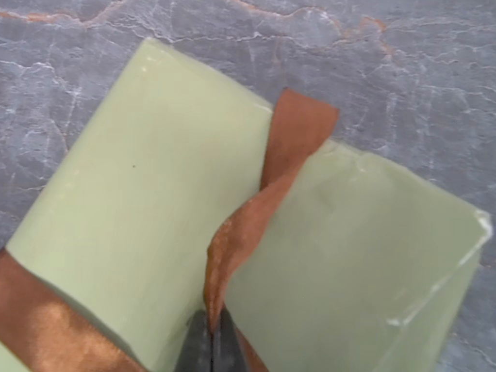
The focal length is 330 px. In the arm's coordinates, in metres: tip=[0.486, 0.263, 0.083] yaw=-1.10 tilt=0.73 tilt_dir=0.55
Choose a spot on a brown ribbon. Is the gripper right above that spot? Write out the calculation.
Brown ribbon: pixel (247, 217)
Going straight down, the gripper lands at: (219, 295)
Gap right in the image ≈ 0.011 m
Gap up in the image ≈ 0.031 m
Image right, in the arm's axes = (cos(yaw), sin(yaw)) = (cos(-1.10), sin(-1.10)) = (0.454, -0.891)
Image up, in the arm's axes = (-sin(yaw), cos(yaw)) = (0.891, 0.454)
Move = gap right × image right + gap up × image up = 0.011 × (0.454, -0.891) + 0.031 × (0.891, 0.454) = (0.033, 0.004) m
New position = tip + move = (0.486, 0.263) + (0.033, 0.004) = (0.519, 0.267) m
Distance to move = √(0.033² + 0.004²) = 0.033 m
Lined up (within 0.02 m)? 0.033 ≥ 0.02, so no
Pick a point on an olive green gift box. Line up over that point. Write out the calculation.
Olive green gift box: pixel (137, 191)
Going straight down, the gripper lands at: (219, 295)
Gap right in the image ≈ -0.025 m
Gap up in the image ≈ 0.040 m
Image right, in the arm's axes = (cos(yaw), sin(yaw)) = (cos(-1.10), sin(-1.10)) = (0.454, -0.891)
Image up, in the arm's axes = (-sin(yaw), cos(yaw)) = (0.891, 0.454)
Move = gap right × image right + gap up × image up = -0.025 × (0.454, -0.891) + 0.040 × (0.891, 0.454) = (0.024, 0.040) m
New position = tip + move = (0.486, 0.263) + (0.024, 0.040) = (0.510, 0.303) m
Distance to move = √(0.024² + 0.040²) = 0.047 m
Lined up to begin with (within 0.02 m)? 0.047 ≥ 0.02, so no
